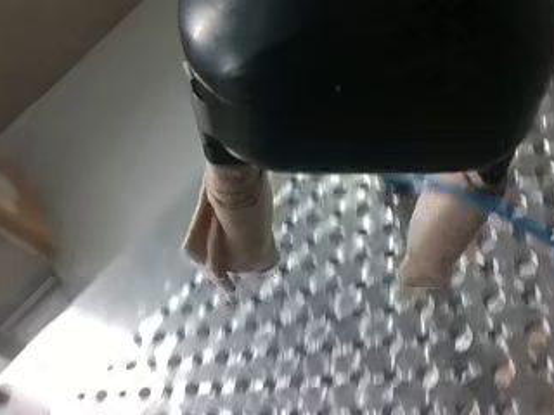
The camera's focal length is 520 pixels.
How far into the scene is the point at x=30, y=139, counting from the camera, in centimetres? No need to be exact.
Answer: 205 cm
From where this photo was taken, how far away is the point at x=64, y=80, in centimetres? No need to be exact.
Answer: 222 cm
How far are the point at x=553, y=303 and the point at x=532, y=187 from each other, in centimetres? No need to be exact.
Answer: 6 cm
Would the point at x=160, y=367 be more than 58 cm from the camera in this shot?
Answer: no
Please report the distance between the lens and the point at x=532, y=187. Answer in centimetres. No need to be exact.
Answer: 22 cm
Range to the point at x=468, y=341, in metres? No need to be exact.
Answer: 0.20 m
